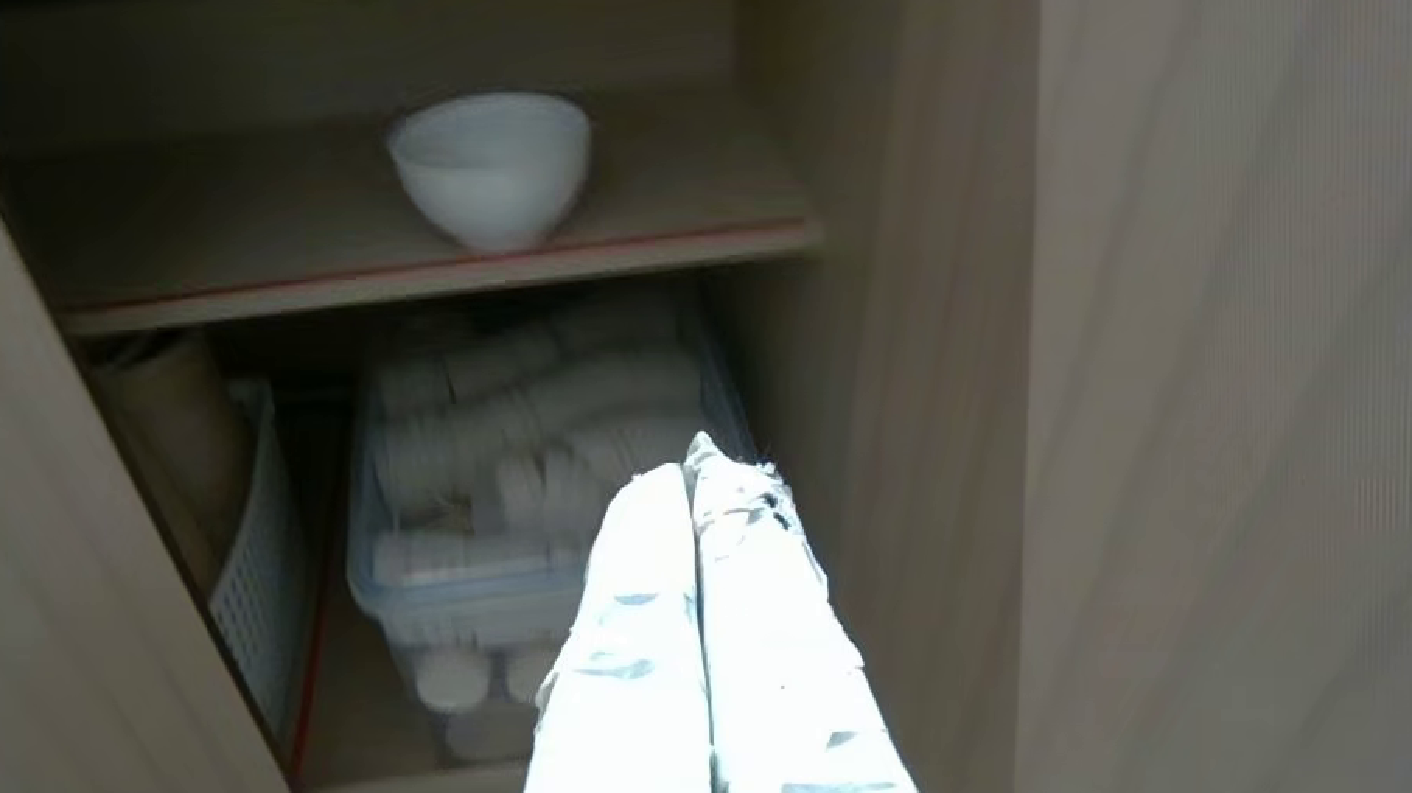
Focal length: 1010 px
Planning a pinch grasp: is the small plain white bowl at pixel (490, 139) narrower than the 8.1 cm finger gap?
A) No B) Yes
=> A
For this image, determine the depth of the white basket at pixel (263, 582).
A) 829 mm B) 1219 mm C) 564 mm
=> A
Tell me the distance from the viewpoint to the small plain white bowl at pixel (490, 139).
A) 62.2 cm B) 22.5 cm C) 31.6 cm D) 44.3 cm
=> A
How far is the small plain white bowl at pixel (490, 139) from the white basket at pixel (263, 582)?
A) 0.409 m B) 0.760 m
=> A
